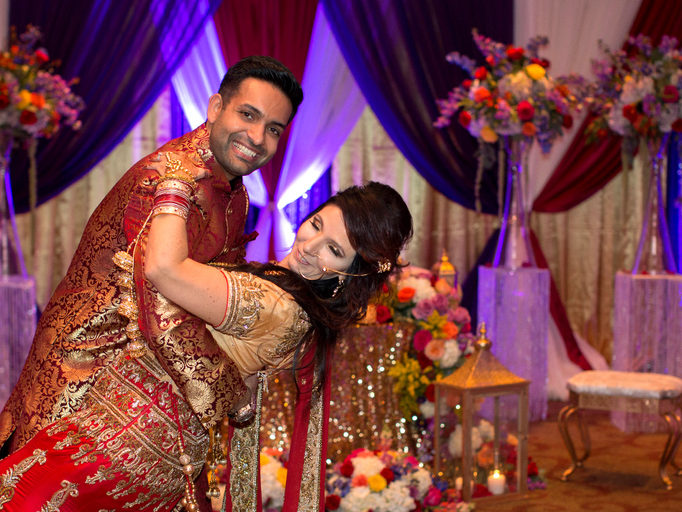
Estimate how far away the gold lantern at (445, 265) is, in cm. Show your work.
Opposite edges: (432, 266), (457, 282)
True size ~ 16.2 cm
Size in the image = sqrt((457 - 432)**2 + (282 - 266)**2) = 30 px
Focal length ~ 860 px
Depth = focal length * true size / size in the image = 860 * 16.2 / 30 = 464.4 cm
